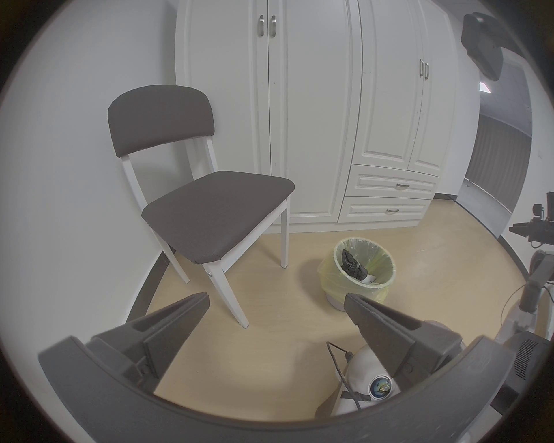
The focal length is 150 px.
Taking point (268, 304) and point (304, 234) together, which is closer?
point (268, 304)

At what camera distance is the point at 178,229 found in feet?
0.928

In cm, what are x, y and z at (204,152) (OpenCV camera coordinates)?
(-33.0, -32.0, 60.7)

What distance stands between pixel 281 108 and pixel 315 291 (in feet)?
2.589

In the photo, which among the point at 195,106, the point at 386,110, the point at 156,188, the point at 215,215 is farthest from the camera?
the point at 156,188

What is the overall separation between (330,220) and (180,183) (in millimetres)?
966

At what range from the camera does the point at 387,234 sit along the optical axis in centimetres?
89.9

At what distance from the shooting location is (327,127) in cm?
56.9

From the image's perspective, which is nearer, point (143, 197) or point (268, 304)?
point (143, 197)

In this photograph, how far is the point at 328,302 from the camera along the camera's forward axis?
1.856ft

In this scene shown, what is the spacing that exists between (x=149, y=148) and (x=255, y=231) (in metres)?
0.720

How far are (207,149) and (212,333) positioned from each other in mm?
738

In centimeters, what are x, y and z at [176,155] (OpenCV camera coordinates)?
(-61.4, -40.9, 76.9)

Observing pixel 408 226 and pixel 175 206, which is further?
pixel 408 226

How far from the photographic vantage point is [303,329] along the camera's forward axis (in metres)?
0.481

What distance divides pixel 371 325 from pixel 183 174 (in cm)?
109.9

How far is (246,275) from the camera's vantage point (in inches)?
26.90

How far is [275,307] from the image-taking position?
558 mm

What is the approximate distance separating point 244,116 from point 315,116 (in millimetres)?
296

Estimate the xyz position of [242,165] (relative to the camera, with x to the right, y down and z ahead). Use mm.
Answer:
(-160, -264, 662)

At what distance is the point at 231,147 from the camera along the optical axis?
23.92 inches

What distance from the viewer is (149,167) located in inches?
22.92

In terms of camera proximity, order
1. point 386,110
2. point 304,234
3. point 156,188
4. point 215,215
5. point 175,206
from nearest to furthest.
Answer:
point 215,215
point 175,206
point 386,110
point 156,188
point 304,234
